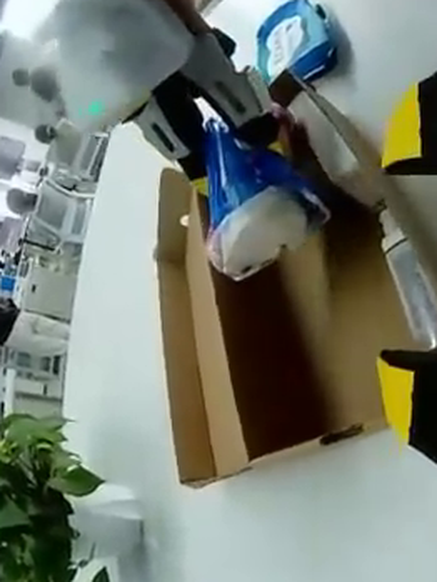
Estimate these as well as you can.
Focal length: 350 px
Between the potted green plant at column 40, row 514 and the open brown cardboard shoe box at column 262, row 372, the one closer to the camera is the open brown cardboard shoe box.
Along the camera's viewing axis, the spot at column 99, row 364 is 0.74 meters out.
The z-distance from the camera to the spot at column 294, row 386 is 0.28 meters.
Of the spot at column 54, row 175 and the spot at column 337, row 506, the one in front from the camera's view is the spot at column 337, row 506.
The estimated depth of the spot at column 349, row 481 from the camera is 0.24 meters.
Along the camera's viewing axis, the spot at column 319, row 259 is 0.31 meters out.
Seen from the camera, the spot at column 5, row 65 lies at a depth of 3.83 meters.
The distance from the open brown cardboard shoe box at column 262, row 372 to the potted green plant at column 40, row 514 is 0.38 meters.
